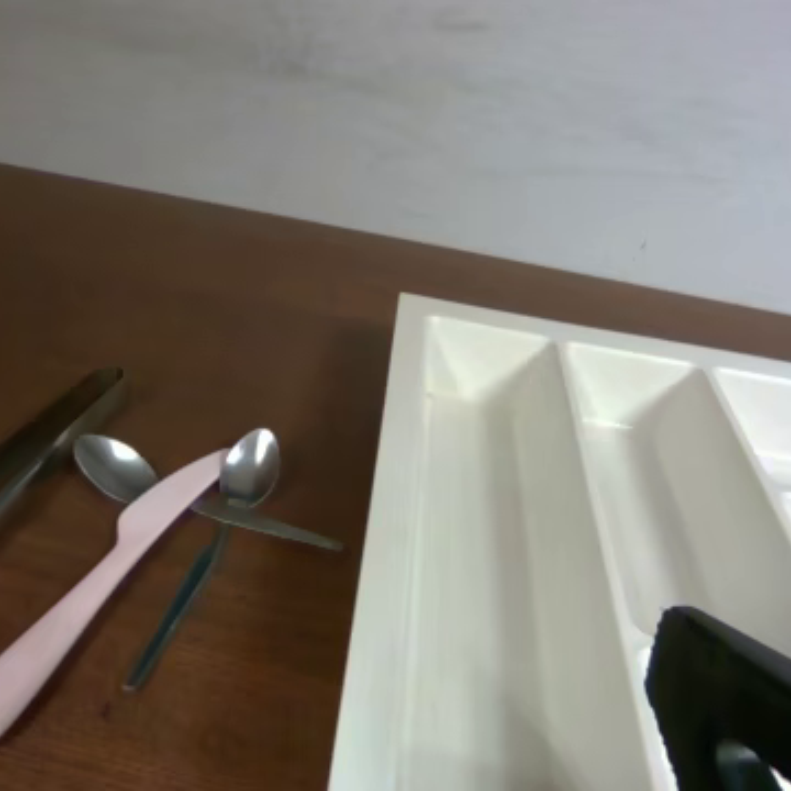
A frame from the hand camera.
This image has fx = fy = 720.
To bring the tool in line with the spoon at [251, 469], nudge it left.
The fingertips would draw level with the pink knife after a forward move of 11.1 cm.
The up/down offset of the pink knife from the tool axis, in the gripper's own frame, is 12.5 cm down.
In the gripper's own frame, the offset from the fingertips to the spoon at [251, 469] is 3.1 cm left, 10.3 cm down and 21.1 cm forward.
